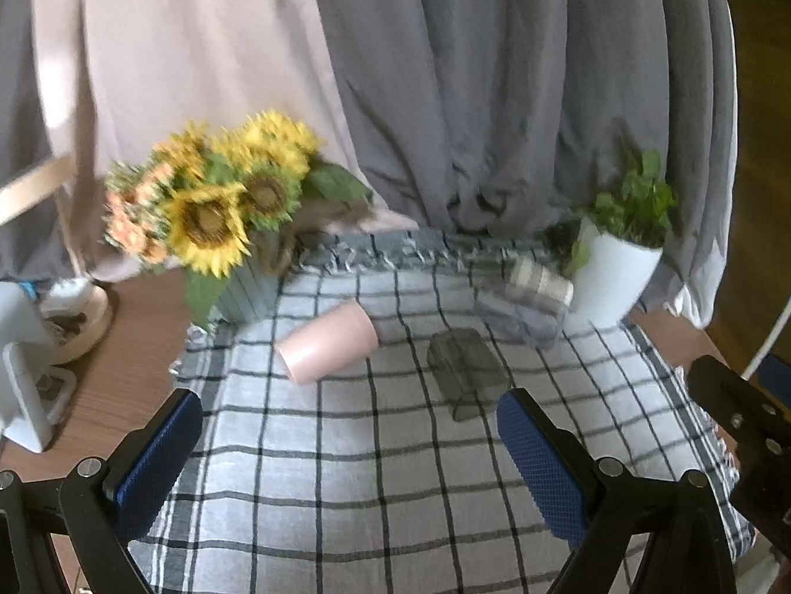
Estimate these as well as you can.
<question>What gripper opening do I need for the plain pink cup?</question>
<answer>6.2 cm</answer>
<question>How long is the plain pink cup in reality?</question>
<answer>10.5 cm</answer>
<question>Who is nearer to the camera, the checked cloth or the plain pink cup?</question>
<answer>The checked cloth</answer>
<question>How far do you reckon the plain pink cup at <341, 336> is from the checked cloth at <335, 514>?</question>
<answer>18.9 cm</answer>
